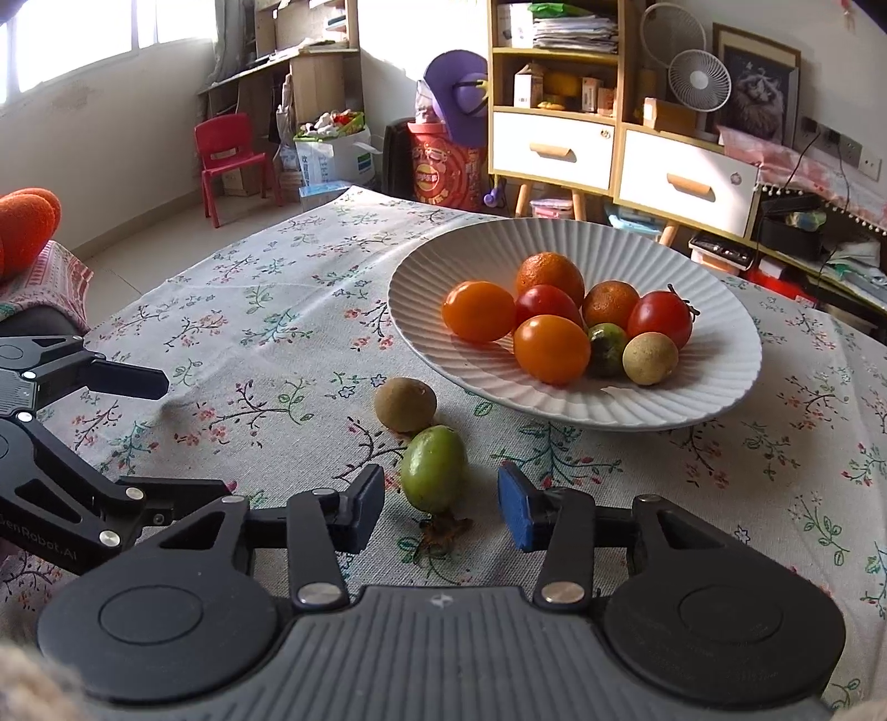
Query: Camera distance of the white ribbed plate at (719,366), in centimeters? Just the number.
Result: 16.7
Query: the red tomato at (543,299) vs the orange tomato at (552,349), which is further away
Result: red tomato
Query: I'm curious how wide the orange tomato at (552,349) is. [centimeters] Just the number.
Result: 3.4
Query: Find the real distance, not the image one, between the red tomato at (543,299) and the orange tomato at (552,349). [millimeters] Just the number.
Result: 38
